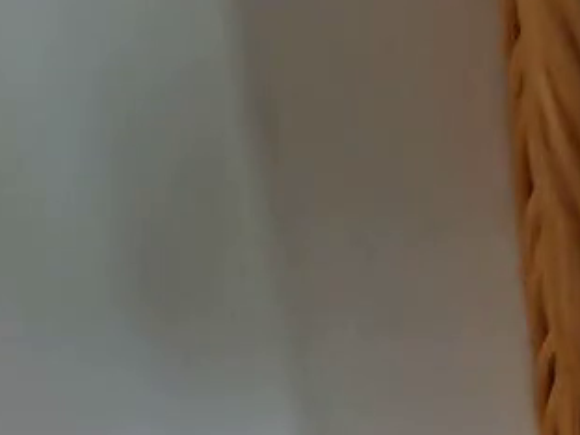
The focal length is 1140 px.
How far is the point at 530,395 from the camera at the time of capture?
204 mm

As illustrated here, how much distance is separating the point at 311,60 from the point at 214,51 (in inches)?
0.65

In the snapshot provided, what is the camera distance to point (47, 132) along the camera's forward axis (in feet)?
0.591

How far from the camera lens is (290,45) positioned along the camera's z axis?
0.191 m

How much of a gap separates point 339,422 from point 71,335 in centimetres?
4.8

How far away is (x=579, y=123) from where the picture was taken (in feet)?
0.516

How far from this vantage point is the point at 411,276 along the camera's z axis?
197mm

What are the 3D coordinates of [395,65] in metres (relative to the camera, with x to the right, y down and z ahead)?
(0.018, -0.026, 0.196)

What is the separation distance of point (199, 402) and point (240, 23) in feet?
0.207

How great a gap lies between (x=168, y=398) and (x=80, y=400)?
0.047ft

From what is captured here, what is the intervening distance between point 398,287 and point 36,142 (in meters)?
0.066

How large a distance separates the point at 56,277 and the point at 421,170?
0.064m

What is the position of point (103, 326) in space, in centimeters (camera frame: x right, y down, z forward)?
(-3.0, 1.8, 18.3)

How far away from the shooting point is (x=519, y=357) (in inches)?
7.99

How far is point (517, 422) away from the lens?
0.667 feet

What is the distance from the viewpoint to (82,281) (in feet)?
0.598

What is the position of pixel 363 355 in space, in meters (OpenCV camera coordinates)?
(0.012, 0.024, 0.195)

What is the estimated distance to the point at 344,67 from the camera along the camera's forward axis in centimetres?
19.3
